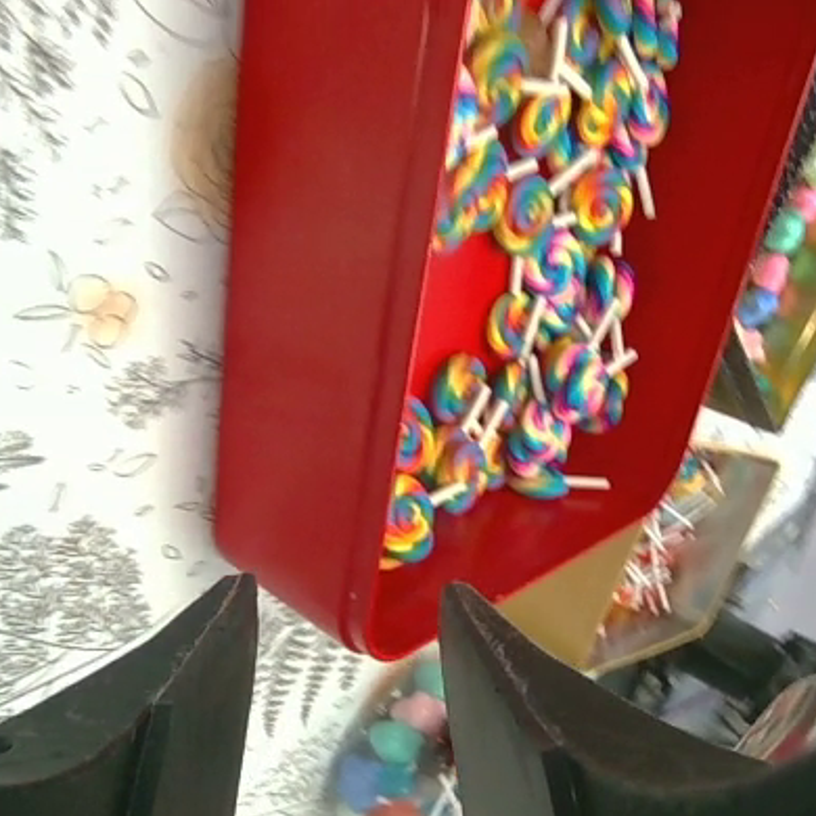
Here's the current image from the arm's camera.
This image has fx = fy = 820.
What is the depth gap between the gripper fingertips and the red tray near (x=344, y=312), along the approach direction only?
6.1 centimeters.
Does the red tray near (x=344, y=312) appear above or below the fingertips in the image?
Above.
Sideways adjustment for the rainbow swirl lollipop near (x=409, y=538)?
Right: 1.8 centimeters.
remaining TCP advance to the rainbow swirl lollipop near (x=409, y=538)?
7.1 centimeters.
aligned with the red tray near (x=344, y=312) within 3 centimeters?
Yes.
